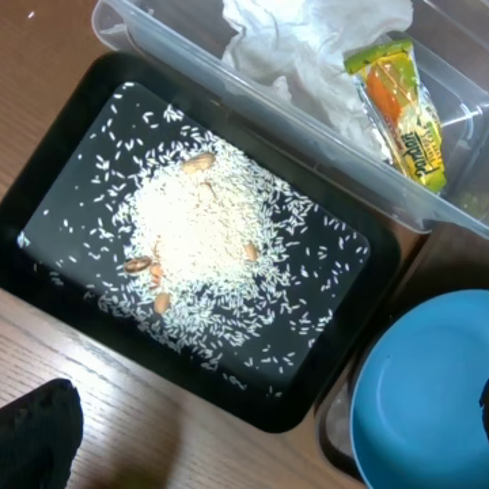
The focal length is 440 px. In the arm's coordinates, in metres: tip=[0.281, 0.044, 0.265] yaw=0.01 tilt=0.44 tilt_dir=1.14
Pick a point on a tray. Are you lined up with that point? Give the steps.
Tray: pixel (35, 262)
Where the gripper would land: (211, 267)
Gap right in the picture ≈ -0.133 m
Gap up in the picture ≈ 0.004 m
Picture right, in the arm's axes = (cos(yaw), sin(yaw)) = (cos(0.01), sin(0.01)) = (1.000, 0.010)
Picture up, in the arm's axes = (-sin(yaw), cos(yaw)) = (-0.010, 1.000)
Move = gap right × picture right + gap up × picture up = -0.133 × (1.000, 0.010) + 0.004 × (-0.010, 1.000) = (-0.133, 0.003) m
New position = tip + move = (0.281, 0.044) + (-0.133, 0.003) = (0.148, 0.047) m
Distance to move = √((-0.133)² + 0.003²) = 0.133 m
Lined up (within 0.02 m)? 0.133 ≥ 0.02, so no
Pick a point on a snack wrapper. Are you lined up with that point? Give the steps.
Snack wrapper: pixel (382, 68)
Where the gripper would land: (211, 267)
Gap right in the picture ≈ 0.124 m
Gap up in the picture ≈ 0.154 m
Picture right, in the arm's axes = (cos(yaw), sin(yaw)) = (cos(0.01), sin(0.01)) = (1.000, 0.010)
Picture up, in the arm's axes = (-sin(yaw), cos(yaw)) = (-0.010, 1.000)
Move = gap right × picture right + gap up × picture up = 0.124 × (1.000, 0.010) + 0.154 × (-0.010, 1.000) = (0.122, 0.155) m
New position = tip + move = (0.281, 0.044) + (0.122, 0.155) = (0.403, 0.199) m
Distance to move = √(0.122² + 0.155²) = 0.197 m
Lined up (within 0.02 m)? 0.197 ≥ 0.02, so no
